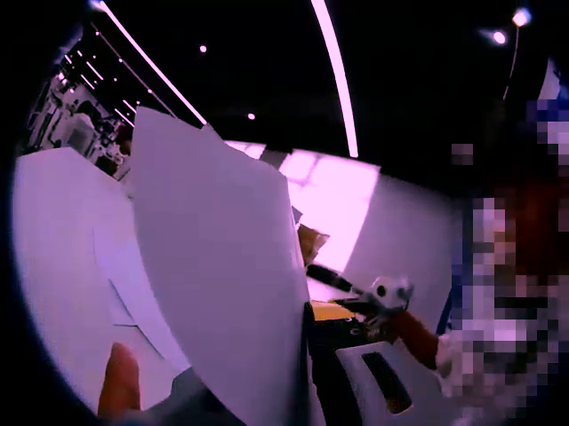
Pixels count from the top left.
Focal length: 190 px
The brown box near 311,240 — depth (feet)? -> 6.0 feet.
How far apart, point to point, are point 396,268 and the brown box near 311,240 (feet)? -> 3.9 feet.
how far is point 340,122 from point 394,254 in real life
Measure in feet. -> 6.7 feet.
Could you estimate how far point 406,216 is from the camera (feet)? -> 7.5 feet.
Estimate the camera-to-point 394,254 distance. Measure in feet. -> 7.0 feet.
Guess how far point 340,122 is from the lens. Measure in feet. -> 8.4 feet.
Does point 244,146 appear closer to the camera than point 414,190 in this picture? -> No.
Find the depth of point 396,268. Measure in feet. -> 6.7 feet.
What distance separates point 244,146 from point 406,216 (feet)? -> 12.2 feet.
